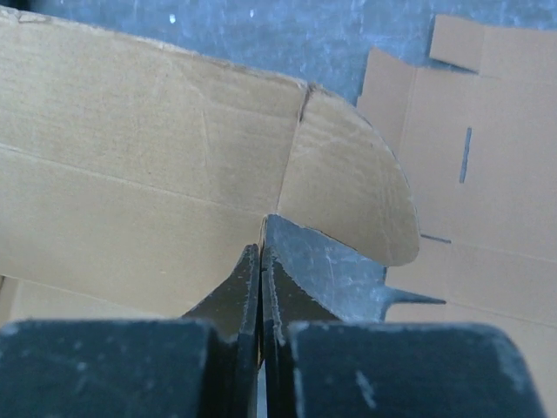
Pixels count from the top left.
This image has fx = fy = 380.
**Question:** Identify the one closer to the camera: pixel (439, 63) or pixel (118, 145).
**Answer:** Pixel (118, 145)

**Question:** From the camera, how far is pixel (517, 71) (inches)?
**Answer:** About 16 inches

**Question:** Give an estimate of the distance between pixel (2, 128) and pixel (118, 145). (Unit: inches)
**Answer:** About 2 inches

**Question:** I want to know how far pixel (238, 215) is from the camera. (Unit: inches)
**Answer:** About 6 inches

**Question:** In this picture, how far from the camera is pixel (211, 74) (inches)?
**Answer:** About 4 inches

